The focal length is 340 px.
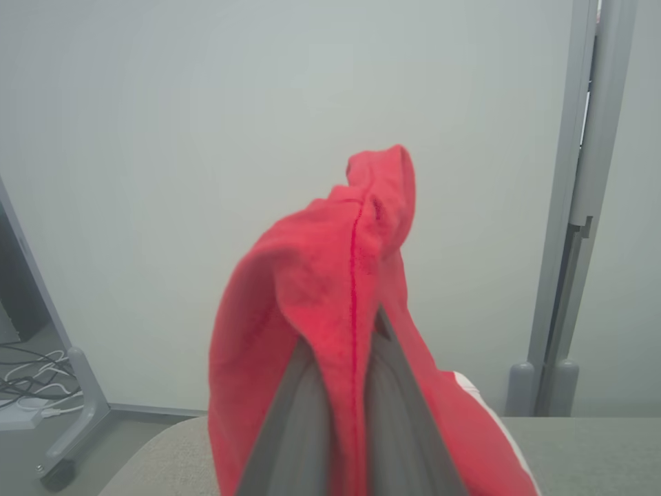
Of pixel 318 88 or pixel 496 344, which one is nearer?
pixel 318 88

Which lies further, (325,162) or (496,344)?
(496,344)

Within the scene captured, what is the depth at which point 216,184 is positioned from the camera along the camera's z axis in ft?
1.781

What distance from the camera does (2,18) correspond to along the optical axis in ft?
1.672

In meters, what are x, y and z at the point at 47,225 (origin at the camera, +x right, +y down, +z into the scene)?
(-0.522, -0.041, 0.645)

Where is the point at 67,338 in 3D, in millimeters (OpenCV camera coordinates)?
(-579, 200, 758)

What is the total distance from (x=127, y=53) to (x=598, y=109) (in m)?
0.641

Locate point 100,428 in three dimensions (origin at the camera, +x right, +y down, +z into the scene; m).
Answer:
(-0.550, 0.430, 0.806)

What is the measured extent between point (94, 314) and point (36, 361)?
70.3 centimetres

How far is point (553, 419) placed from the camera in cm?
31.1

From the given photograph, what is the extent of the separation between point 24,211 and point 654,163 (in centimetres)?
102.1

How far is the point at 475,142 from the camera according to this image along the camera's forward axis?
0.443 metres

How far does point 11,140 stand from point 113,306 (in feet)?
1.098

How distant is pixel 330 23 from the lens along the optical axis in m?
0.429

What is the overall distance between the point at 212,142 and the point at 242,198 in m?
0.089

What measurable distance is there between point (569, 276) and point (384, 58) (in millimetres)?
417

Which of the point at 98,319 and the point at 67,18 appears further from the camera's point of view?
the point at 98,319

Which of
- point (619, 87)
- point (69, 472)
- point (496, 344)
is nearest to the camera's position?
point (619, 87)

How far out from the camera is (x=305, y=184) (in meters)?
0.512

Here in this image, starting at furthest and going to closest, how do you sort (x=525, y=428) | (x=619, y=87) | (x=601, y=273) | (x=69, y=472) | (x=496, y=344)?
(x=69, y=472) → (x=496, y=344) → (x=601, y=273) → (x=619, y=87) → (x=525, y=428)

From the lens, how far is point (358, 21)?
42.1 centimetres

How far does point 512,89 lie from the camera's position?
0.412 m

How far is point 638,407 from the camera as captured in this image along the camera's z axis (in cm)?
54.9
